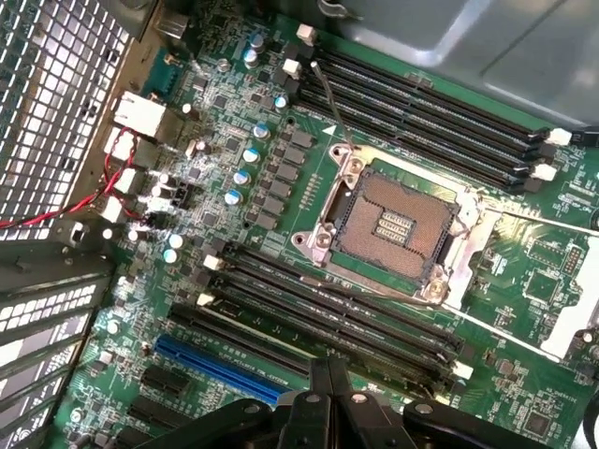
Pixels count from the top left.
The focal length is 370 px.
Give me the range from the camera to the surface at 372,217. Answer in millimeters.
The surface at 372,217 sits about 213 millimetres away.
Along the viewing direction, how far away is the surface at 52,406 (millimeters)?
Maybe 220 millimetres.
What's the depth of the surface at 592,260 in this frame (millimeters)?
The surface at 592,260 sits about 164 millimetres away.
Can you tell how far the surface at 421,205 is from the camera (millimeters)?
That's 212 millimetres.
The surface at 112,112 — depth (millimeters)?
Roughly 190 millimetres.
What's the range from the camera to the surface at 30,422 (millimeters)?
Depth: 206 millimetres.
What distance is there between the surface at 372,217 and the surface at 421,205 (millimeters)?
They're about 29 millimetres apart.
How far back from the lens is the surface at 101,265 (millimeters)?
Somewhere near 215 millimetres.
